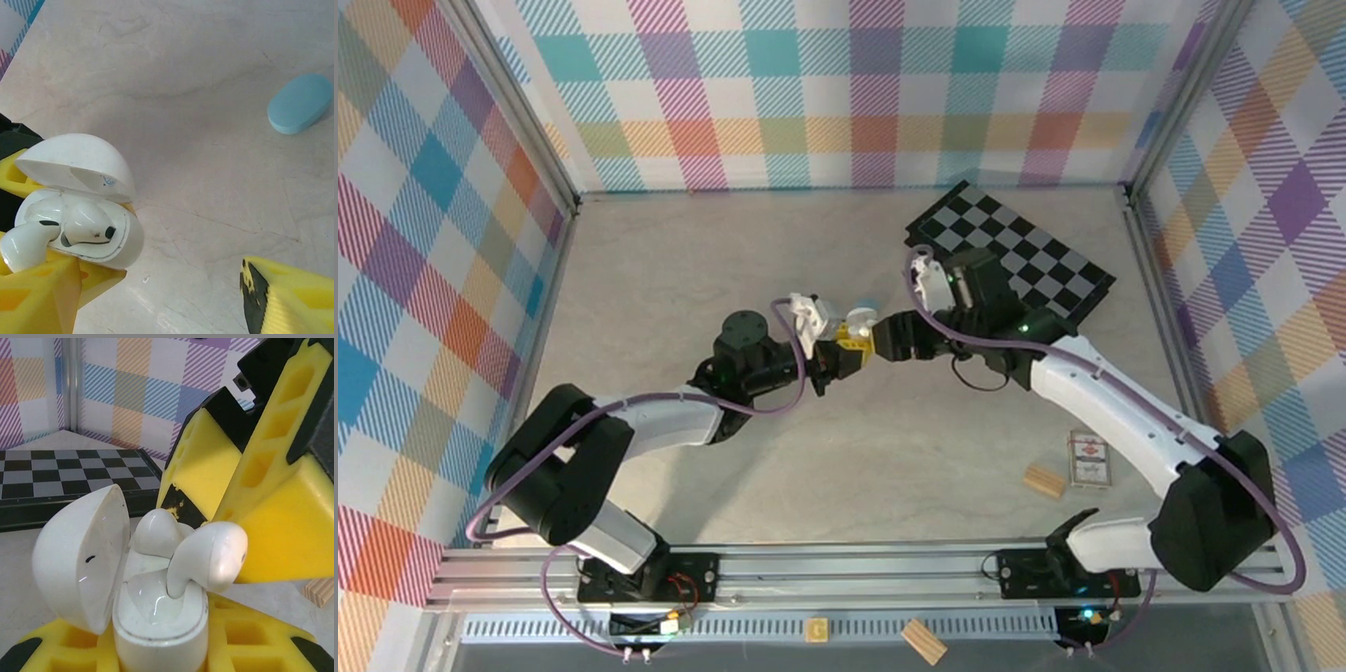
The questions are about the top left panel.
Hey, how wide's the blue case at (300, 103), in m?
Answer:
Approximately 0.043 metres.
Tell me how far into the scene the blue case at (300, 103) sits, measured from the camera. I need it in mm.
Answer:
Somewhere near 248 millimetres.
